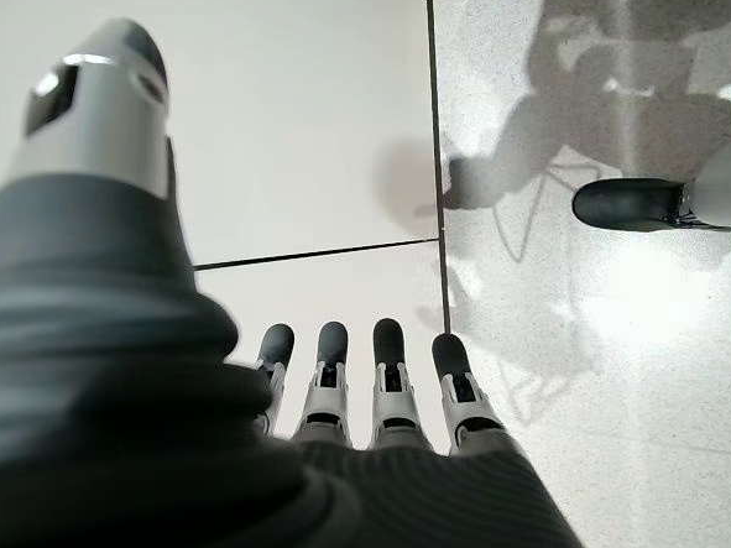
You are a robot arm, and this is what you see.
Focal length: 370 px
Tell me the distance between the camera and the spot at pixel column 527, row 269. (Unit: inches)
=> It's 26.7 in away.
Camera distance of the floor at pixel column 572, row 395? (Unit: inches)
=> About 25.1 in from the camera.
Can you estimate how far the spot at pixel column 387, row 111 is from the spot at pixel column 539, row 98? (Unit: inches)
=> They're about 12.5 in apart.
